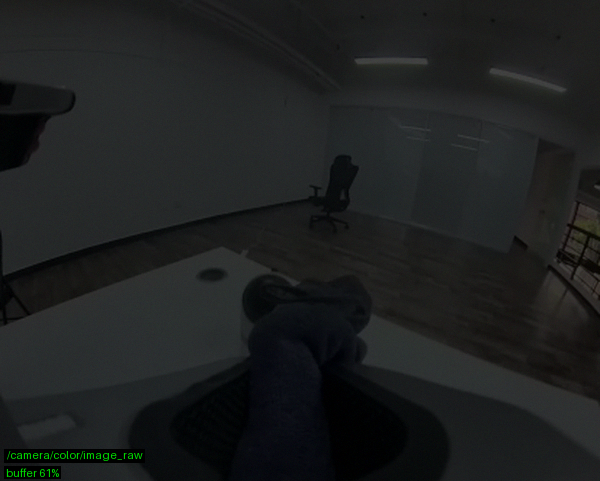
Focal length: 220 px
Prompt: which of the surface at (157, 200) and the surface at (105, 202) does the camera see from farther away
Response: the surface at (157, 200)

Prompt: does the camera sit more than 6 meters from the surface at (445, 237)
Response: no

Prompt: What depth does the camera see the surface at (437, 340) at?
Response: about 1.24 meters

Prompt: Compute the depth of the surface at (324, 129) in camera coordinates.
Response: about 4.62 meters

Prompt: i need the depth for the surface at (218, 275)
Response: about 0.44 meters

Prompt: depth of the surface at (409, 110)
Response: about 3.59 meters

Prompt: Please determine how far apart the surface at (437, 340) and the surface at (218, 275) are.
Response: about 1.48 meters

